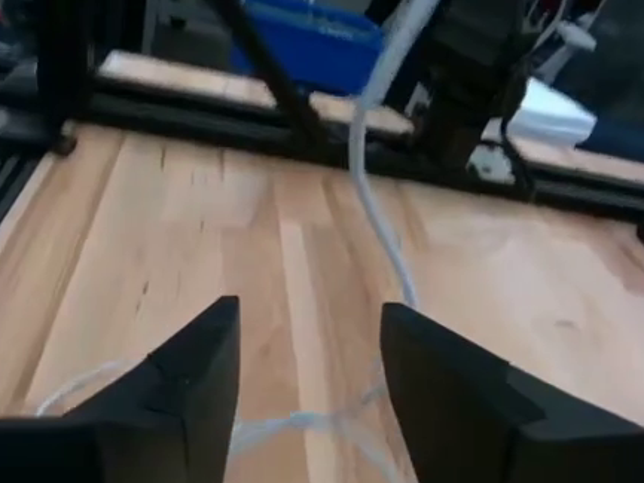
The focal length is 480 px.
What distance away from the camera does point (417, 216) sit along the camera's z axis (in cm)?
43.6

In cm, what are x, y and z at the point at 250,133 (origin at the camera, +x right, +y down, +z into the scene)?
(-6.6, -9.9, 43.3)

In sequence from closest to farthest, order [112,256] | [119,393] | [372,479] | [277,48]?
[119,393] → [372,479] → [112,256] → [277,48]

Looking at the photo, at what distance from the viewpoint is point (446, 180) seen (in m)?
0.486

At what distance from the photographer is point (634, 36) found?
202.8 centimetres

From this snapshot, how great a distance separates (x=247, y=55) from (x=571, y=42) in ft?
5.616

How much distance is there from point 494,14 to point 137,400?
0.428m

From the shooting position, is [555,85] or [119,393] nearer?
[119,393]

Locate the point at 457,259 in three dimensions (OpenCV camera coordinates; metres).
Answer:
(0.106, 0.014, 0.399)

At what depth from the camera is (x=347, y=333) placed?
0.297 metres

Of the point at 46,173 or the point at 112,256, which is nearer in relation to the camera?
the point at 112,256

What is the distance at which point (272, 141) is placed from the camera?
0.437m

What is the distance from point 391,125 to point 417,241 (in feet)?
0.694

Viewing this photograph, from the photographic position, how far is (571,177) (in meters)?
0.570

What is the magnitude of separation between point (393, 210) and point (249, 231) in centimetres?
14.3

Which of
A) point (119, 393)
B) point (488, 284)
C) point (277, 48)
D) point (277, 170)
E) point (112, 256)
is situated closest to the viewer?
point (119, 393)

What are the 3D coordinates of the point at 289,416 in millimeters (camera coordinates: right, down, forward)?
(-17, 87, 240)

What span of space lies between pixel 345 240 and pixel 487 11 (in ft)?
0.718

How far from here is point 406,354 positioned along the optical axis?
9.2 cm

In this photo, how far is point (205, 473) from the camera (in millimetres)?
71

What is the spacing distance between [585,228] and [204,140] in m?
0.389

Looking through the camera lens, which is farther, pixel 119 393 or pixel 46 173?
pixel 46 173

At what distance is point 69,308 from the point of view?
247mm
